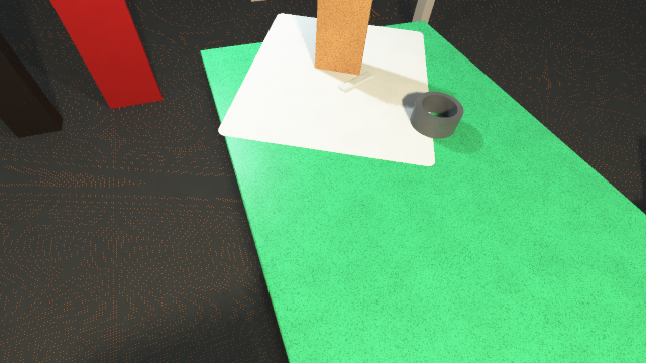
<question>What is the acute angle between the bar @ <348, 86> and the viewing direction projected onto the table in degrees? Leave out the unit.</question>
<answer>45</answer>
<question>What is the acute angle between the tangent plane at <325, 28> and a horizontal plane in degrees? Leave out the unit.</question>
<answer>90</answer>
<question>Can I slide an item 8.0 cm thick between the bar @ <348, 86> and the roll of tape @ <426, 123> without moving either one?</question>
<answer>Yes</answer>
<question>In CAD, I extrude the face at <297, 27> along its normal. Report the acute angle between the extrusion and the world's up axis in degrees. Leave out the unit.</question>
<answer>0</answer>
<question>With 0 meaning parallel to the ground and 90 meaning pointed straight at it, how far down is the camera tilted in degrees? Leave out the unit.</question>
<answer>51</answer>
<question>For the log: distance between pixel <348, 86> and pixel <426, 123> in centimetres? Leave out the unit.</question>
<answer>21.5</answer>
